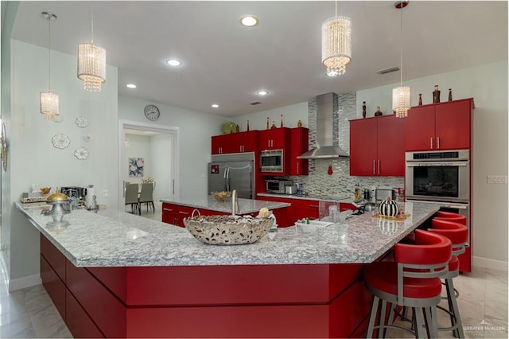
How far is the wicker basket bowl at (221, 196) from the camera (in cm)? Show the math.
Edge pixels: (210, 195), (231, 195)
Physical size ≈ 30.5 cm
Apparent size = 231 - 210 = 21 px
Focal length ≈ 270 px
Distance from the camera = focal length * physical size / apparent size = 270 * 30.5 / 21 = 392.1 cm
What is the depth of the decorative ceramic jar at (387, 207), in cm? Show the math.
Edge pixels: (378, 208), (399, 208)
Physical size ≈ 17.5 cm
Apparent size = 399 - 378 = 21 px
Distance from the camera = focal length * physical size / apparent size = 270 * 17.5 / 21 = 225.0 cm
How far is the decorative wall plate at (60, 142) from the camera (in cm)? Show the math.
Edge pixels: (50, 141), (70, 141)
Physical size ≈ 23.4 cm
Apparent size = 70 - 50 = 20 px
Distance from the camera = focal length * physical size / apparent size = 270 * 23.4 / 20 = 315.9 cm
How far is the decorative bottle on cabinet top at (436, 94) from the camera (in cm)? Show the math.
Edge pixels: (436, 84), (436, 103)
Physical size ≈ 25.8 cm
Apparent size = 103 - 84 = 19 px
Distance from the camera = focal length * physical size / apparent size = 270 * 25.8 / 19 = 366.6 cm
